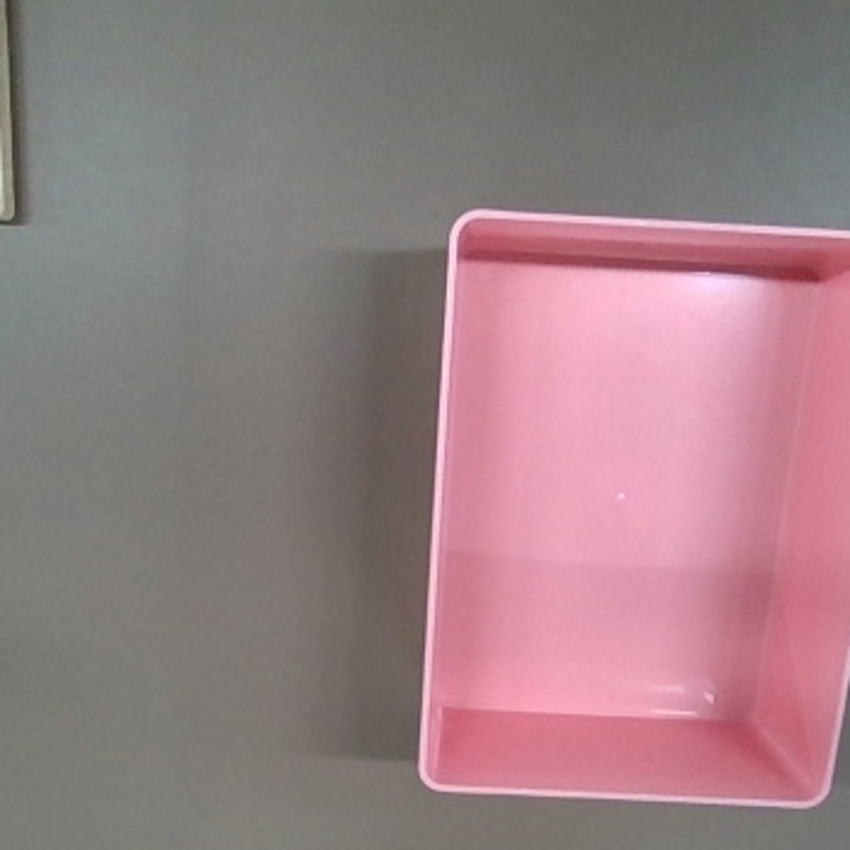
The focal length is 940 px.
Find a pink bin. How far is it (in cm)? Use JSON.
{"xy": [671, 392], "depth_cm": 58.5}
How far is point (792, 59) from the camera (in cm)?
53.8
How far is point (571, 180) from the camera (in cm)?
55.7
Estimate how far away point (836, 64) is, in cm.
53.8
